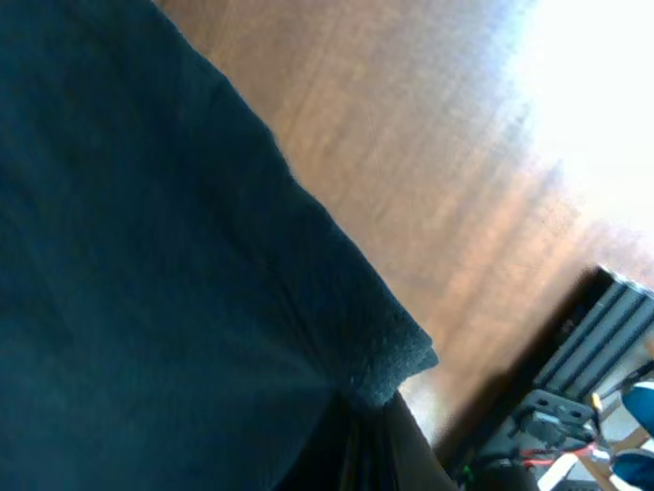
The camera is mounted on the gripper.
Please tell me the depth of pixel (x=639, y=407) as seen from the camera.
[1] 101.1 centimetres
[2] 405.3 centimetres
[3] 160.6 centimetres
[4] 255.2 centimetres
[1] 101.1 centimetres
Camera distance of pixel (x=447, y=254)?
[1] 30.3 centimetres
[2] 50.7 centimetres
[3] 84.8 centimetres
[1] 30.3 centimetres
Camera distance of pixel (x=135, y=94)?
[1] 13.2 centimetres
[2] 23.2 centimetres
[2] 23.2 centimetres
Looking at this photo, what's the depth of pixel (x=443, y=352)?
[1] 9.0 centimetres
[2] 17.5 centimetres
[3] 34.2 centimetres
[3] 34.2 centimetres
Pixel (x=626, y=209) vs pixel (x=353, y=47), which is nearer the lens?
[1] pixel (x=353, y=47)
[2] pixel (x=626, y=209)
[1] pixel (x=353, y=47)
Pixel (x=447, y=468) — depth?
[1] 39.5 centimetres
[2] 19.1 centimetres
[1] 39.5 centimetres
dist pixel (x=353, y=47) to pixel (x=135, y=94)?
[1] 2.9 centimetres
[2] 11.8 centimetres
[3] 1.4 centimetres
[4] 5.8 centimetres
[2] 11.8 centimetres
